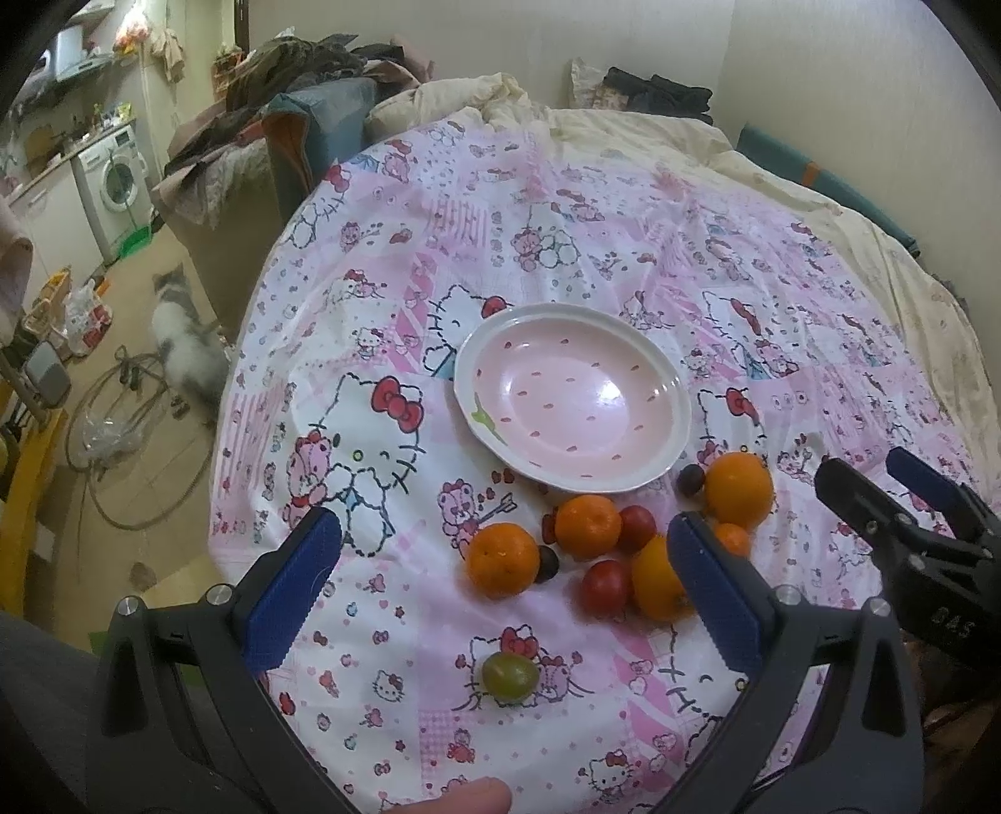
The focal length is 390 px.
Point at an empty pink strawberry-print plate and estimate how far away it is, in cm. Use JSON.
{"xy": [573, 401], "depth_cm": 32.8}
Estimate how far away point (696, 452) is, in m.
0.30
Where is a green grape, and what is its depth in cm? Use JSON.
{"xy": [510, 675], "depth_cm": 16.8}
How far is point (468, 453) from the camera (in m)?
0.27
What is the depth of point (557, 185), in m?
0.61
